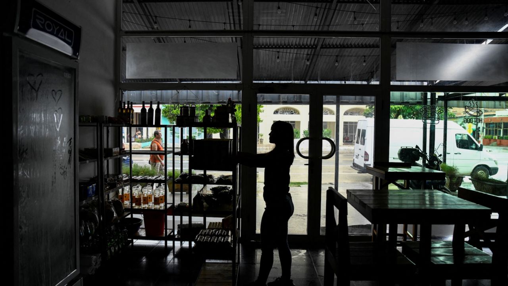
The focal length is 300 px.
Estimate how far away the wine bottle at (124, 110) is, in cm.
414.8
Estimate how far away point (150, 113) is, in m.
4.09
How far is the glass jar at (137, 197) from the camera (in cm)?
418.0
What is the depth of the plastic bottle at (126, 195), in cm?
432.8
